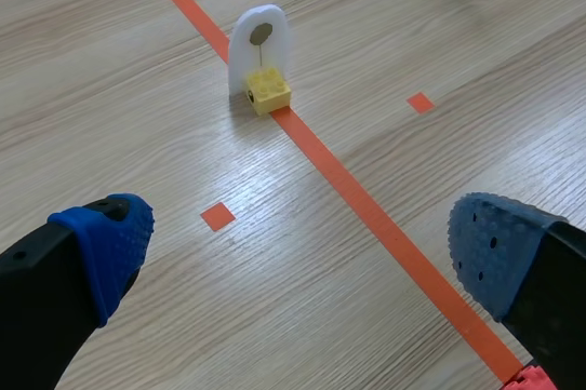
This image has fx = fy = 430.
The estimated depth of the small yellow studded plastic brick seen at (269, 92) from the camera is 14.7 in.
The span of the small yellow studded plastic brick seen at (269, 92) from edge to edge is 1.4 in.
